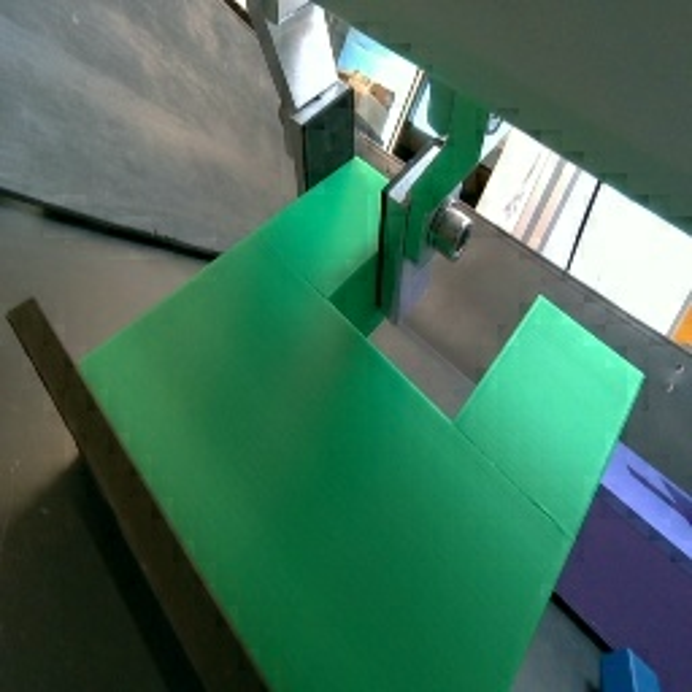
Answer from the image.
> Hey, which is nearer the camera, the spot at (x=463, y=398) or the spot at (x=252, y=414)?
the spot at (x=252, y=414)
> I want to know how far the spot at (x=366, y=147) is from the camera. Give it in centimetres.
approximately 64 centimetres
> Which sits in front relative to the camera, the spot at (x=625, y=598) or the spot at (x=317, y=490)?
the spot at (x=317, y=490)
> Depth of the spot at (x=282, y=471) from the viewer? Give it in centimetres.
approximately 9 centimetres
